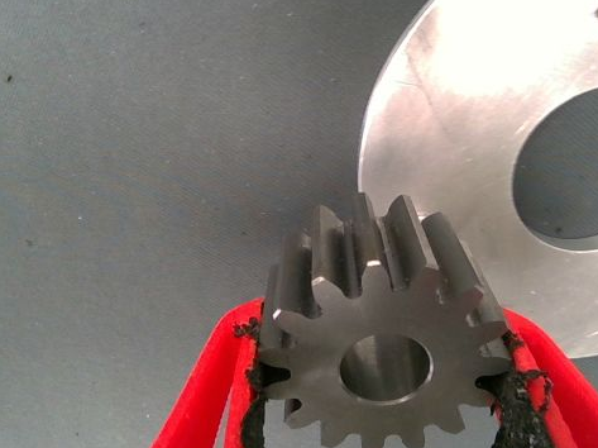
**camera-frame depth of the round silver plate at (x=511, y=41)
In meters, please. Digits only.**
0.125

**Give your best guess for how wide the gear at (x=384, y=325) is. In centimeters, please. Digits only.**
3.9

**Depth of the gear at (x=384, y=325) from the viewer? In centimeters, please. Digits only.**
7.6

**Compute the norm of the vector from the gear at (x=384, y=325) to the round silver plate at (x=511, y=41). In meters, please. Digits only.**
0.086

